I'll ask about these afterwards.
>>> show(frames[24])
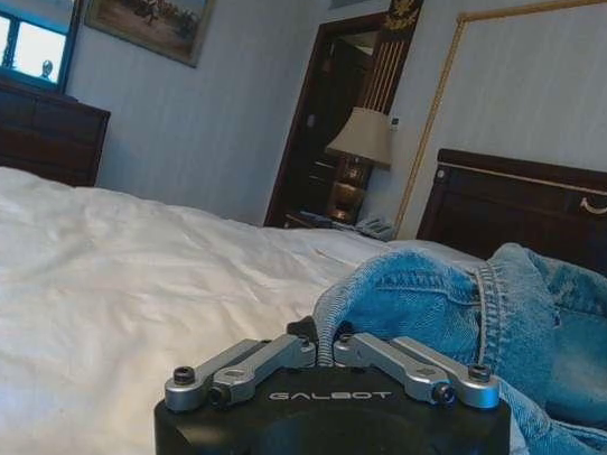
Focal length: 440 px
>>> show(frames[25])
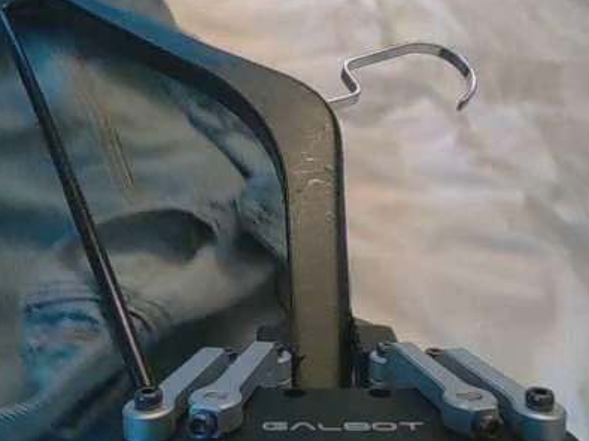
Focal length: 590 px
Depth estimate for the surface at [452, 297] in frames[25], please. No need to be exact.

~0.5 m

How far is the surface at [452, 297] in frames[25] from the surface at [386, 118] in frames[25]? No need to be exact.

~0.2 m

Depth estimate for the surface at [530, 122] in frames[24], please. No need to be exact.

~2.2 m

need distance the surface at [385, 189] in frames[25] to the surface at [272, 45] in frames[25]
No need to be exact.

~0.2 m

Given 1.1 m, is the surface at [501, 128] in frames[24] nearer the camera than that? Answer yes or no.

no

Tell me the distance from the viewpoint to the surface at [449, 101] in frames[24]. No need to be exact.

~2.6 m

